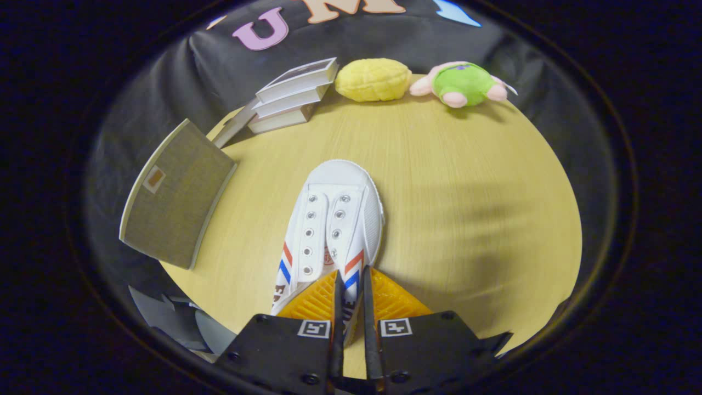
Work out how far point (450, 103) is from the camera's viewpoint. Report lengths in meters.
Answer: That's 0.232 m.
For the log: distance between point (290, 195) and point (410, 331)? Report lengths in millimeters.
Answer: The distance is about 235 mm.
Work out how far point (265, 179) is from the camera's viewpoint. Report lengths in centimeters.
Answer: The depth is 27.8 cm.
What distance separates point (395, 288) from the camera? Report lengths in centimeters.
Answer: About 11.2 cm from the camera.
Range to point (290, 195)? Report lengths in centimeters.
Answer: Close to 24.5 cm.
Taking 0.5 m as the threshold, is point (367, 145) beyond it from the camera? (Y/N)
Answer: N
